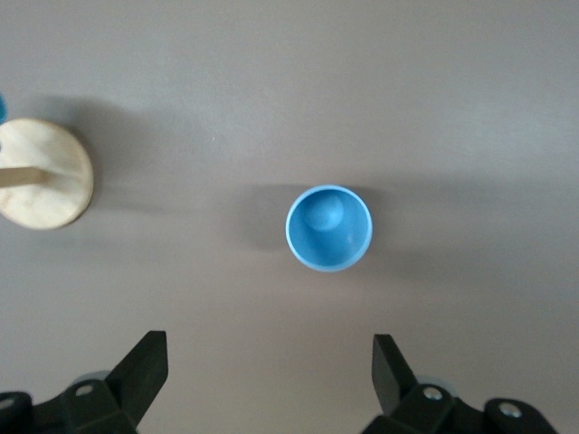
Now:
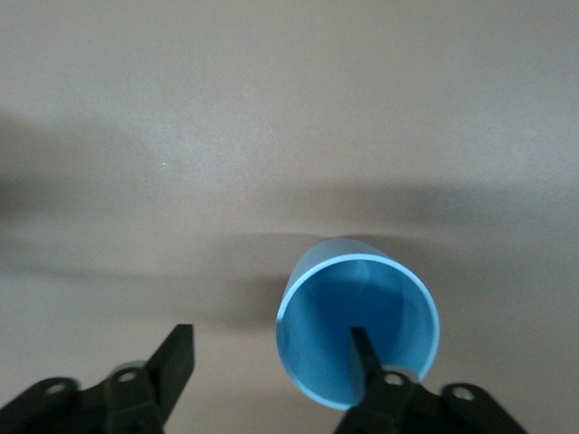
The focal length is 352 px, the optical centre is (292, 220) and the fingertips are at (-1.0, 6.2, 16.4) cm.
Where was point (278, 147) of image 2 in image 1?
[287, 128]
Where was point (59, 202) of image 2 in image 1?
[144, 163]
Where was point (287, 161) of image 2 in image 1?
[293, 137]
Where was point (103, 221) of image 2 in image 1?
[172, 175]
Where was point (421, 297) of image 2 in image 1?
[365, 217]
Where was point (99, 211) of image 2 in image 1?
[170, 168]
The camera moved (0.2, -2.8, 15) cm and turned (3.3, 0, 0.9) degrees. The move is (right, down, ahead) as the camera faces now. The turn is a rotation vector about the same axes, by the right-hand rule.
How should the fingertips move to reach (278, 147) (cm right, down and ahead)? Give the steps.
In image 1: (287, 128)
Lens distortion: small
Corrected for the turn = (287, 128) rotated by (-3.3, 0, -0.9) degrees = (286, 149)
Disparity in x = 286 - 278 = 8 px, too small to triangulate
Depth by eye ≈ 25.7 cm
Right of the camera = (x - centre x) × depth / focal length = (278 - 292) × 25.7 / 352 = -1.0 cm
Down from the camera = (y - centre y) × depth / focal length = (147 - 220) × 25.7 / 352 = -5.3 cm
From the fingertips = (right, down, depth) - fingertips = (-1.0, -5.3, 25.7) - (-1.0, 6.2, 16.4) = (0.0, -11.5, 9.3) cm
Would closing now pinch that exact spot? no
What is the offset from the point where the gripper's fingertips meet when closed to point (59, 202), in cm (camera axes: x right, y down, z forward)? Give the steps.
In image 1: (144, 163)
Lens distortion: small
Corrected for the turn = (144, 163) rotated by (-3.3, 0, -0.9) degrees = (144, 186)
Disparity in x = 144 - 59 = 85 px
Pixels from centre = 144 - 292 = -148 px
Depth = (focal length × move right - pixels from centre × move ahead) / disparity = (352 × 0.2 - (-148) × 15) / 85 = (70.4 - (-2220)) / 85 = 2290.4 / 85 = 26.9 cm
Right of the camera ≈ -18.0 cm
Down from the camera ≈ -1.4 cm
From the fingertips = (right, down, depth) - fingertips = (-18.0, -1.4, 26.9) - (-1.0, 6.2, 16.4) = (-17.0, -7.6, 10.5) cm
Would closing now pinch that exact spot? no
